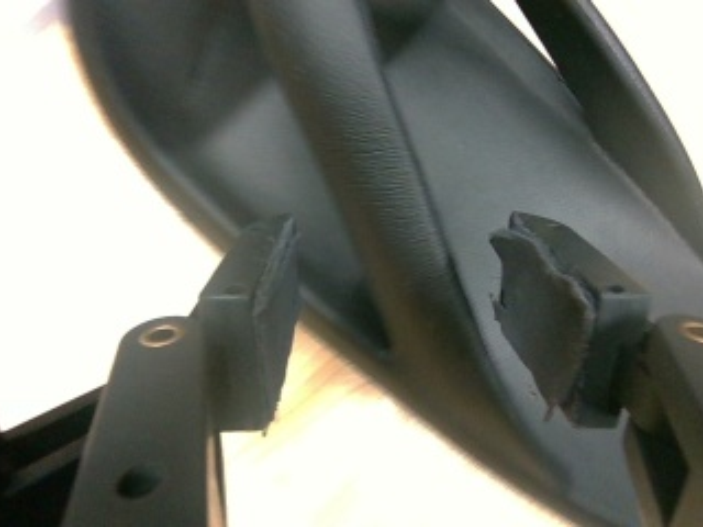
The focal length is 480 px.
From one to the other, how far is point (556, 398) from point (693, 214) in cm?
11.5

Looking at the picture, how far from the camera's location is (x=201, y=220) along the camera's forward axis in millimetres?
148

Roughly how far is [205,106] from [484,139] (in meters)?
0.092

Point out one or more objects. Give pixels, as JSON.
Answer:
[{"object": "sandal strap", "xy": [365, 207]}]

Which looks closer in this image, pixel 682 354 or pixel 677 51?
pixel 682 354

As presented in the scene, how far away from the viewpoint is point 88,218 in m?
0.158

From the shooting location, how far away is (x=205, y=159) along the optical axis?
0.151 metres

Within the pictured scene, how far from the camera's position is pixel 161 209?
0.160 meters

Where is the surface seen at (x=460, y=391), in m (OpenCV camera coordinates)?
(0.027, 0.032, 0.117)

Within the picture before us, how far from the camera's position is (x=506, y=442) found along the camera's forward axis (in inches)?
4.82

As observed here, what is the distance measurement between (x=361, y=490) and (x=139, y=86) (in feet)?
0.472

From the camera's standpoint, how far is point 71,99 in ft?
0.532

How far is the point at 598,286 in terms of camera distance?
0.076 metres

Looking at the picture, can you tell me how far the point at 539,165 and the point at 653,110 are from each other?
3.7 centimetres

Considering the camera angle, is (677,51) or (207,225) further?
(677,51)

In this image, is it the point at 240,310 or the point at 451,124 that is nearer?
the point at 240,310

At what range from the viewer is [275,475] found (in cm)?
15.2

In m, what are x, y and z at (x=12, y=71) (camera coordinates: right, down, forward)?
(-0.113, -0.064, 0.162)
